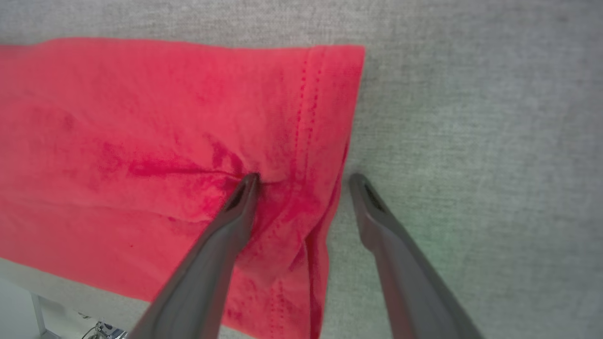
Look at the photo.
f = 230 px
Q1. What distance separates the surface at x=485, y=66 from the camera?
(1) 0.114 meters
(2) 0.078 meters
(3) 0.166 meters
(4) 0.241 meters
A1. (2) 0.078 meters

Q2. What distance separates the surface at x=102, y=40 from the camera?
(1) 1.096 meters
(2) 0.105 meters
(3) 0.502 meters
(4) 0.230 meters
A2. (2) 0.105 meters

Q3. What distance separates the surface at x=110, y=41 from the camera?
(1) 0.104 meters
(2) 0.198 meters
A3. (1) 0.104 meters

Q4. What distance separates the surface at x=319, y=84 from the camera?
(1) 0.086 meters
(2) 0.052 meters
A4. (1) 0.086 meters

Q5. What distance separates the surface at x=88, y=255 from the camera?
(1) 0.147 meters
(2) 0.238 meters
A5. (1) 0.147 meters

